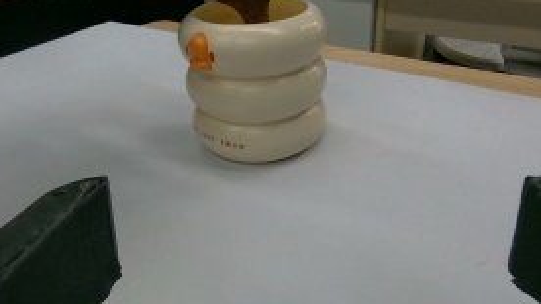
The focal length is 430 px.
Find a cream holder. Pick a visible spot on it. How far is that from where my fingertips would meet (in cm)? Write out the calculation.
Where the fingertips would meet: at (306, 197), depth ≈ 11.2 cm
Cream holder: at (255, 81), depth ≈ 27.5 cm
Forward = object depth − fingertip depth = 27.5 − 11.2 = 16.3 cm
Right of the fingertips ≈ -2.0 cm
Down from the fingertips ≈ -6.3 cm
Straight-line distance = √(forward² + right² + down²) = √(16.3² + (-2.0)² + (-6.3)²) = 17.6 cm
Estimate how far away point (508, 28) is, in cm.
128.9
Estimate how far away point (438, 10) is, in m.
1.374
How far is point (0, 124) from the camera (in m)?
0.387
